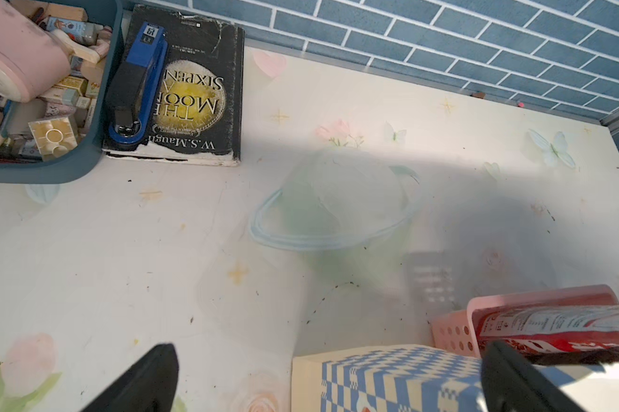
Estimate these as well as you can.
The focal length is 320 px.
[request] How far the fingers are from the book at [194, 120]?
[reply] 36.8cm
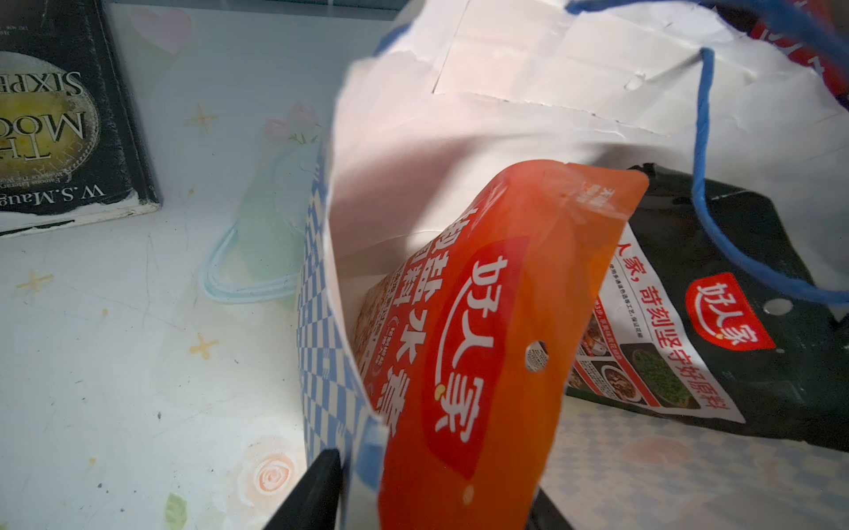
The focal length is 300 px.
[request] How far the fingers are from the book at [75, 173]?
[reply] 34.7cm
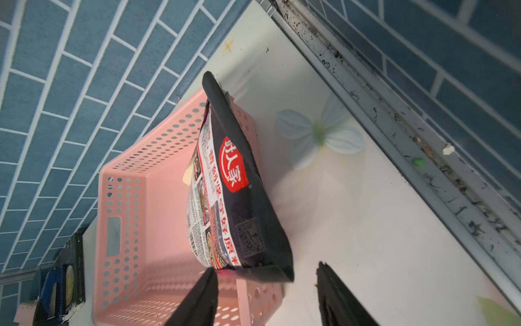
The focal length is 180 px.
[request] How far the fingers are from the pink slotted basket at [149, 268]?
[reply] 39.3cm
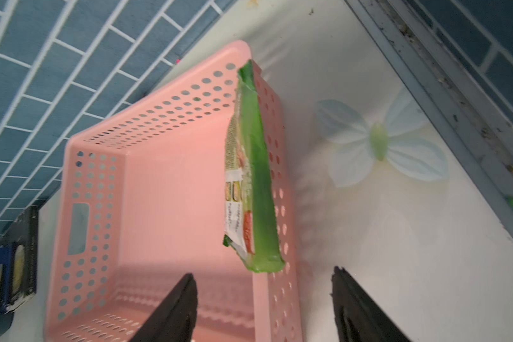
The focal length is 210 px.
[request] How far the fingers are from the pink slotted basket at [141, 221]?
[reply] 31.4cm
